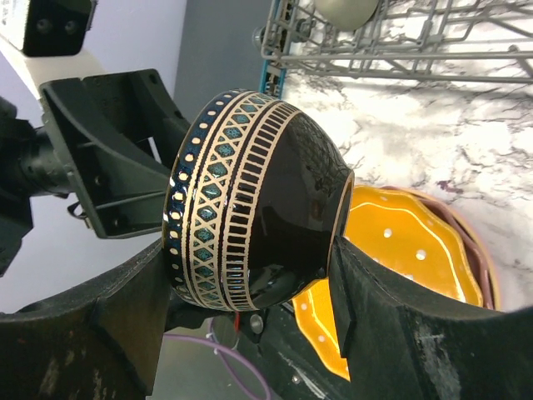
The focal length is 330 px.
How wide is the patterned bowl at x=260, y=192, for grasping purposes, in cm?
Around 7.5 centimetres, I'd say.
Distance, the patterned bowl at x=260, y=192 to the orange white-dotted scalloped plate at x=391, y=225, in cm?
I'd say 22.8 centimetres.
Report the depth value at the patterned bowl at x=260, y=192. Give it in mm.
Approximately 117 millimetres.
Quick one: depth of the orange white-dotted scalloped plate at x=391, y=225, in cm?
30.9 centimetres, roughly.
